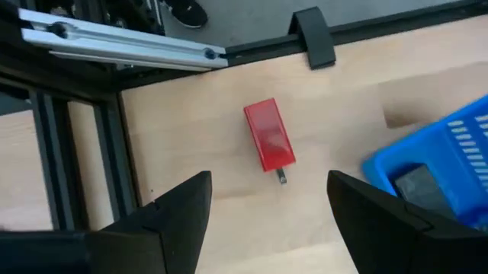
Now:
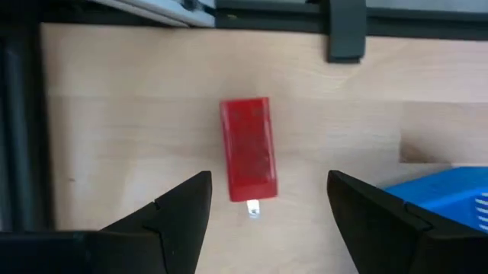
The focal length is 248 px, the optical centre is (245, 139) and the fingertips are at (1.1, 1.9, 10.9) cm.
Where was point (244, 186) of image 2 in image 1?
[271, 158]
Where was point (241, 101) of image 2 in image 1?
[256, 104]
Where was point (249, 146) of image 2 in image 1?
[268, 131]
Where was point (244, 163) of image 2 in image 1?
[266, 143]
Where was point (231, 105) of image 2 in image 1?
[250, 108]
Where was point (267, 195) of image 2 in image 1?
[288, 161]
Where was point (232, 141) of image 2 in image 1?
[257, 130]
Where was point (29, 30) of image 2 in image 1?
[115, 97]
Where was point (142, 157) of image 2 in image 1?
[197, 164]
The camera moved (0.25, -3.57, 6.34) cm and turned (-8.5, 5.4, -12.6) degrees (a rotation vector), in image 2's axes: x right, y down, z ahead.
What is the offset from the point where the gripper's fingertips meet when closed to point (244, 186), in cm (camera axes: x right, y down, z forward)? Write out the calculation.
Match in image 1: (271, 158)
Lens distortion: small
With the camera's turn undone = (271, 158) rotated by (8.5, -5.4, 12.6) degrees = (247, 124)
Disparity in y = 124 − 186 = -62 px
Pixels from centre = 124 − 139 = -15 px
Depth = (focal length × move down − pixels from centre × move ahead) / disparity = (248 × (-3.57) − (-15) × 6.34) / (-62) = (-885.36 − (-95.1)) / (-62) = -790.26 / (-62) = 12.7 cm
Right of the camera = (x − centre x) × depth / focal length = (244 − 245) × 12.7 / 248 = -0.1 cm
Down from the camera = (y − centre y) × depth / focal length = (186 − 139) × 12.7 / 248 = 2.4 cm
Offset = (right, down, depth) − fingertips = (-0.1, 2.4, 12.7) − (1.1, 1.9, 10.9) = (-1.2, 0.5, 1.8) cm
If I closed now, would that point be between the fingertips? maybe
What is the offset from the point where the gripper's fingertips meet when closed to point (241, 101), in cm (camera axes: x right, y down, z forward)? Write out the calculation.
Match in image 1: (256, 104)
Lens distortion: small
With the camera's turn undone = (256, 104) rotated by (8.5, -5.4, 12.6) degrees = (244, 67)
Disparity in y = 67 − 101 = -34 px
Pixels from centre = 67 − 139 = -72 px
Depth = (focal length × move down − pixels from centre × move ahead) / disparity = (248 × (-3.57) − (-72) × 6.34) / (-34) = (-885.36 − (-456.48)) / (-34) = -428.88 / (-34) = 12.6 cm
Right of the camera = (x − centre x) × depth / focal length = (241 − 245) × 12.6 / 248 = -0.2 cm
Down from the camera = (y − centre y) × depth / focal length = (101 − 139) × 12.6 / 248 = -1.9 cm
Offset = (right, down, depth) − fingertips = (-0.2, -1.9, 12.6) − (1.1, 1.9, 10.9) = (-1.3, -3.8, 1.7) cm
If I closed now, would that point be between the fingertips? no
